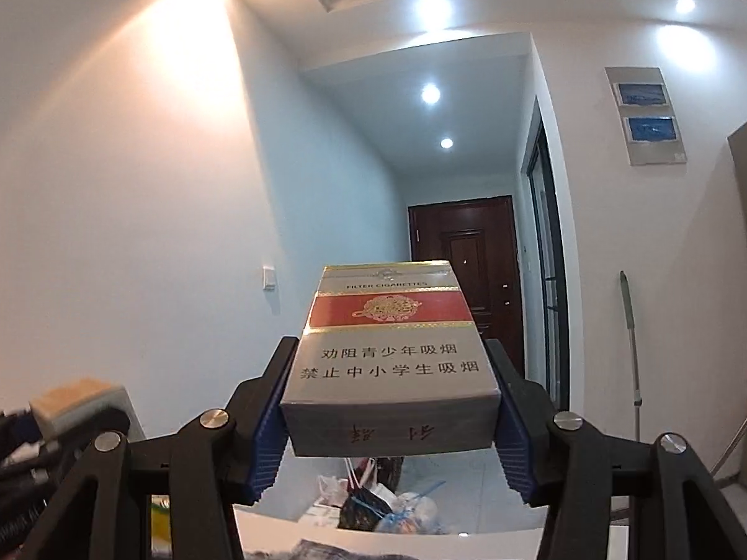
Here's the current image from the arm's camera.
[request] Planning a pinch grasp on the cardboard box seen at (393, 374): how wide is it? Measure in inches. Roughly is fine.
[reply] 2 in
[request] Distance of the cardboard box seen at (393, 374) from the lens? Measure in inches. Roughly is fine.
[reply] 4 in
